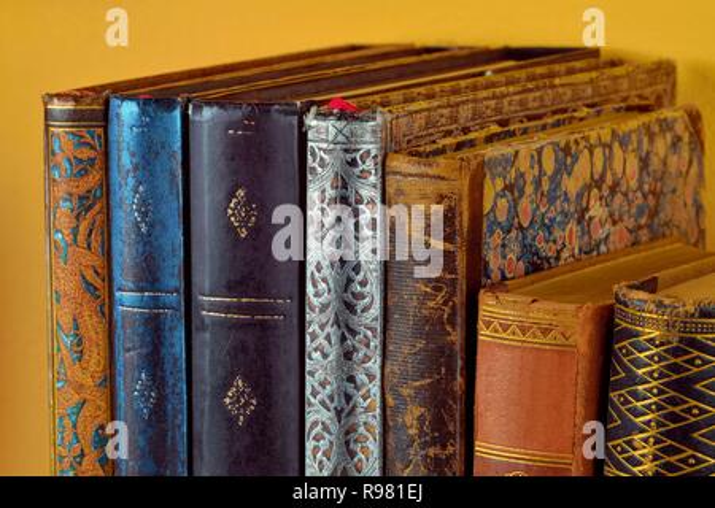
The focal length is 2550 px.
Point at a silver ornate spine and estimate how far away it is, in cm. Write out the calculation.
Pixel: (343, 296)
Edge pixels: (343, 115), (343, 473)
Size in the image = 473 − 115 = 358 px
Actual size ≈ 14.8 cm
Depth = focal length × actual size ÷ size in the image = 2550 × 14.8 ÷ 358 = 105.4 cm
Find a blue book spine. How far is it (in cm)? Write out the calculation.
Pixel: (150, 281)
Edge pixels: (143, 100), (153, 472)
Size in the image = √((153 − 143)² + (472 − 100)²) = 372 px
Actual size ≈ 15.7 cm
Depth = focal length × actual size ÷ size in the image = 2550 × 15.7 ÷ 372 = 107.6 cm
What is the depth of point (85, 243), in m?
1.080
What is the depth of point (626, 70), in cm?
121.0
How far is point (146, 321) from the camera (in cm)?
108.1
